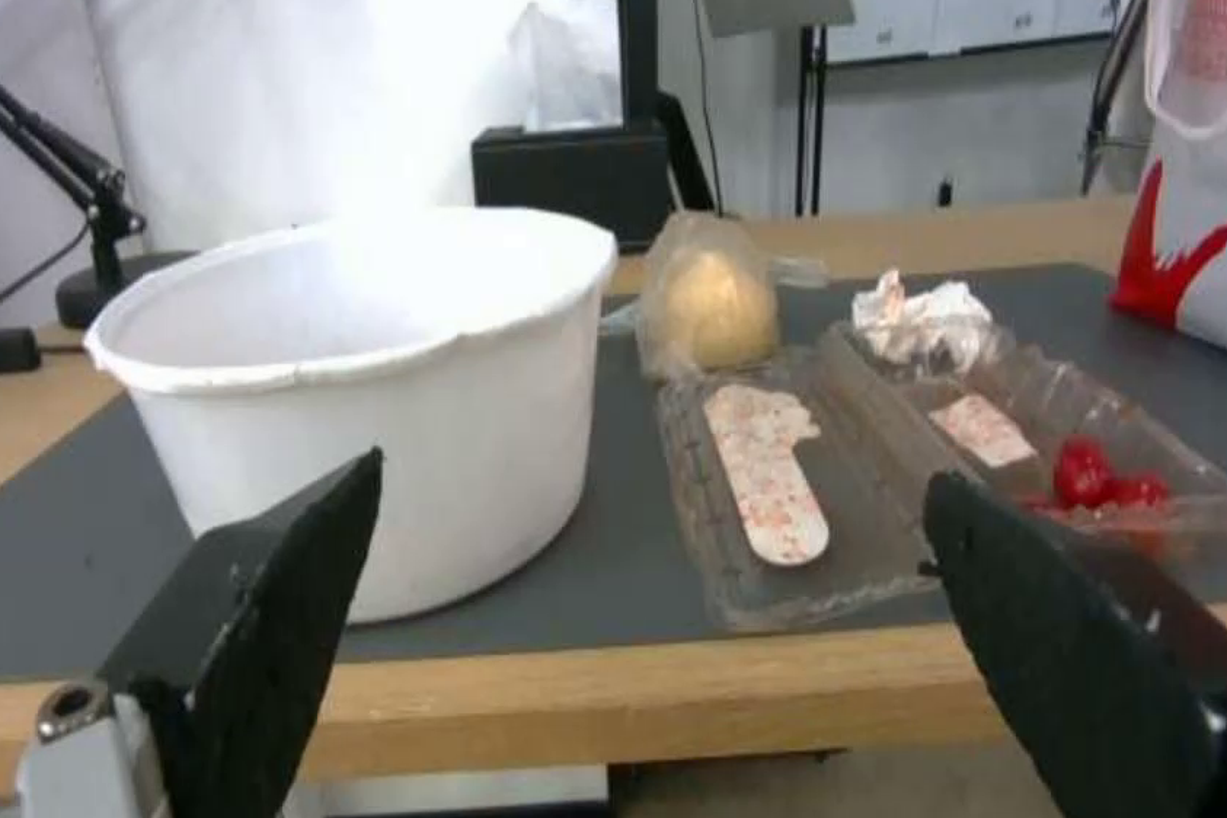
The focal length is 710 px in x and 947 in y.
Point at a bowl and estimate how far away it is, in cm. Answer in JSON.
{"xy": [380, 390], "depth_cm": 24.7}
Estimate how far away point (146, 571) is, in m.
0.340
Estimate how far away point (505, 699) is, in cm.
26.6
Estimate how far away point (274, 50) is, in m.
0.799
